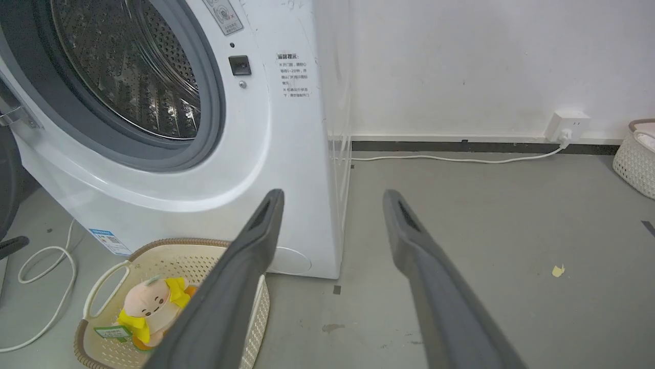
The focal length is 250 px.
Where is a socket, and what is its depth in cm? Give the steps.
Location: (571, 119)
Endpoints: (548, 125), (588, 126)
Size in the image = sqrt((588 - 548)**2 + (126 - 125)**2) = 40 px
Real size ~ 11.5 cm
Distance = focal length * real size / size in the image = 250 * 11.5 / 40 = 71.9 cm
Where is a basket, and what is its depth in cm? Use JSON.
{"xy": [174, 257], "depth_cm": 54.4}
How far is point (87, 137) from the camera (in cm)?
40.6
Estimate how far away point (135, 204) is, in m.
0.476
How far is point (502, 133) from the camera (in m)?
0.818
